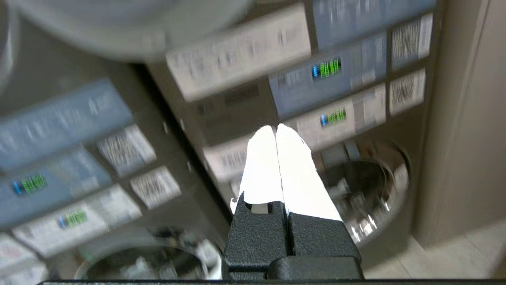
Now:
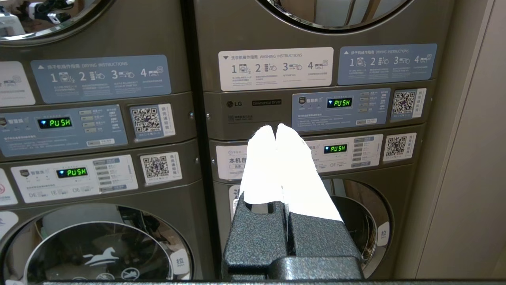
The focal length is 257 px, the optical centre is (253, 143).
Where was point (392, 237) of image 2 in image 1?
[411, 176]
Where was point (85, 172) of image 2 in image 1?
[84, 215]
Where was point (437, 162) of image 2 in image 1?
[453, 92]
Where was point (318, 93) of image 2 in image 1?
[299, 66]
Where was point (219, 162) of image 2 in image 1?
[212, 165]
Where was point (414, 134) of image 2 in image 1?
[422, 71]
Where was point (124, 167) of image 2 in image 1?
[119, 200]
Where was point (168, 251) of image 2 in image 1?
[195, 252]
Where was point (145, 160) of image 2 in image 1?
[137, 187]
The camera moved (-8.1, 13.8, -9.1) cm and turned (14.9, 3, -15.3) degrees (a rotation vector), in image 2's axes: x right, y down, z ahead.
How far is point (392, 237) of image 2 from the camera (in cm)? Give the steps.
In image 1: (411, 176)
Lens distortion: small
With the camera's turn undone = (411, 176) rotated by (-14.9, -3, 15.3) degrees = (382, 288)
Shift in y = 288 − 237 = 51 px
Pixels from centre = 288 − 143 = 145 px
Depth = (focal length × move down − pixels from centre × move ahead) / shift = (257 × 13.8 − 145 × (-9.1)) / 51 = (3546.6 − (-1319.5)) / 51 = 4866.1 / 51 = 95.4 cm
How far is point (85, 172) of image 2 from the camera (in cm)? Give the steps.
In image 1: (84, 215)
Lens distortion: small
With the camera's turn undone = (84, 215) rotated by (-14.9, -3, 15.3) degrees = (23, 240)
Shift in y = 240 − 172 = 68 px
Pixels from centre = 240 − 143 = 97 px
Depth = (focal length × move down − pixels from centre × move ahead) / shift = (257 × 13.8 − 97 × (-9.1)) / 68 = (3546.6 − (-882.7)) / 68 = 4429.3 / 68 = 65.1 cm
